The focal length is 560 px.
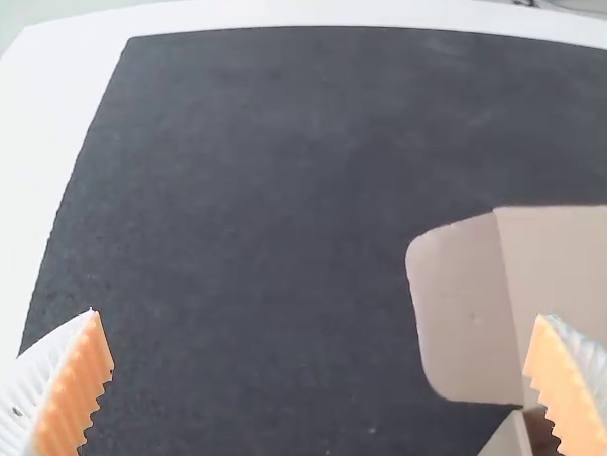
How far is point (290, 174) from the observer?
0.550 m

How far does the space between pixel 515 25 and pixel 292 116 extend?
48.2 centimetres

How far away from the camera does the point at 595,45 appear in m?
0.812

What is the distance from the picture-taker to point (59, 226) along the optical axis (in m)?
0.500

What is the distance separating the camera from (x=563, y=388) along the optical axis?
0.342ft

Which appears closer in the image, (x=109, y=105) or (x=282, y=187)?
(x=282, y=187)

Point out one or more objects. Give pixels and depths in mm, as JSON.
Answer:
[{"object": "lid", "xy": [479, 296], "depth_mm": 291}]

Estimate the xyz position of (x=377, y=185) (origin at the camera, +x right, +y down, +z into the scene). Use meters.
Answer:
(0.072, -0.042, 0.540)

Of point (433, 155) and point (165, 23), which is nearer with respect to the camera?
point (433, 155)

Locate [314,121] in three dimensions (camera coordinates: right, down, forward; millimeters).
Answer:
(11, -118, 611)

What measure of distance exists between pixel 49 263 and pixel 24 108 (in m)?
0.310

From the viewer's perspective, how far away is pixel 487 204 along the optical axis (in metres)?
0.524

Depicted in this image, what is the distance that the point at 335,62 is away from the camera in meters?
0.708

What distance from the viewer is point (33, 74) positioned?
0.723m

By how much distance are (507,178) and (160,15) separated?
0.612 meters

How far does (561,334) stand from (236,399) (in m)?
0.307

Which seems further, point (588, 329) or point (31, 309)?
point (31, 309)

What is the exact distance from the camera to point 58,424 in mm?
95
